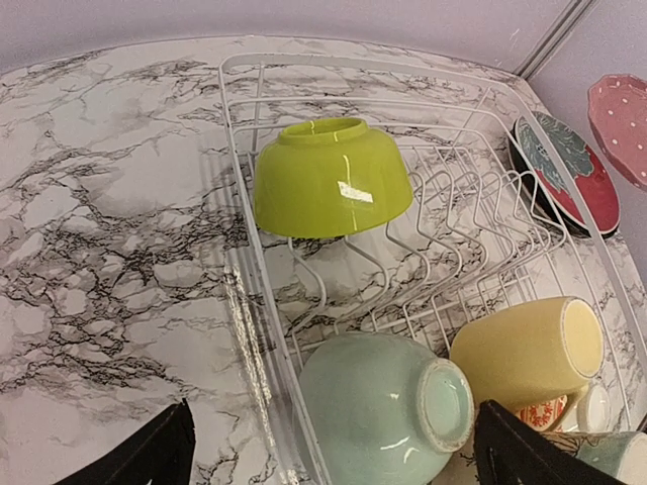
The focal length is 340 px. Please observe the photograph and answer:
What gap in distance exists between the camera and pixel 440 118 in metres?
0.43

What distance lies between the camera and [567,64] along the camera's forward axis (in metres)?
0.55

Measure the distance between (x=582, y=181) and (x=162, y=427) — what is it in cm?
56.6

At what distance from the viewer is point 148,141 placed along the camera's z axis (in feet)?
0.94

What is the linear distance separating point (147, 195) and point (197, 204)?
4.8 cm

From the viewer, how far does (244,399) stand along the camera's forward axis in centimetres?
22.2

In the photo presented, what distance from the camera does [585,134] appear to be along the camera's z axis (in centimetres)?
55.8

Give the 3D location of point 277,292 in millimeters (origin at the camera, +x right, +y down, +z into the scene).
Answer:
(-41, 34, 264)

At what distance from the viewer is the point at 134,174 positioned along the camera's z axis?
270 millimetres

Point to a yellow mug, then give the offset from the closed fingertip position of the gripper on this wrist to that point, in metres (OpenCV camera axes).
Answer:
(531, 349), offset (0.125, 0.009, 0.089)

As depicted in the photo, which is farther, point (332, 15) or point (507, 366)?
point (332, 15)

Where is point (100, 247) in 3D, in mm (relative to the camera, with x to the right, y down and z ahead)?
(-186, -2, 234)

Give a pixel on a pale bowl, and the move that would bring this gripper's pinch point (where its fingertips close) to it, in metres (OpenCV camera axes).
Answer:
(389, 404), offset (0.028, 0.023, 0.061)

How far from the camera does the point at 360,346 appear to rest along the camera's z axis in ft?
0.62

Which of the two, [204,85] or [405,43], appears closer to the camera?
[204,85]

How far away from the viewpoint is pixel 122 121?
0.29m

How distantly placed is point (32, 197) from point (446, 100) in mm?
534

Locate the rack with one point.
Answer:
[244, 202]

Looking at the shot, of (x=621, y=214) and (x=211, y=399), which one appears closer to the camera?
(x=211, y=399)

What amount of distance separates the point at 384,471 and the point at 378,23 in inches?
22.80

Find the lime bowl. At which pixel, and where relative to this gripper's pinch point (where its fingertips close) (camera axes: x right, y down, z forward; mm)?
[332, 178], offset (0, -92, 94)
